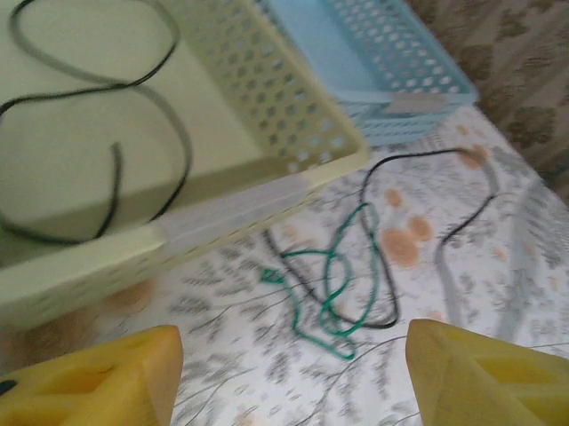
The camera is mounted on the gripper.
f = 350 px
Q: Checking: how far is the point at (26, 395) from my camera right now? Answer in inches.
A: approximately 2.4 inches
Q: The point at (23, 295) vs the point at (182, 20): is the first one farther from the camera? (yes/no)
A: no
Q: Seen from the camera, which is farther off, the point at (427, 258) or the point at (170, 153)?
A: the point at (427, 258)
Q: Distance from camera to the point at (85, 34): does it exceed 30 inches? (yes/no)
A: no
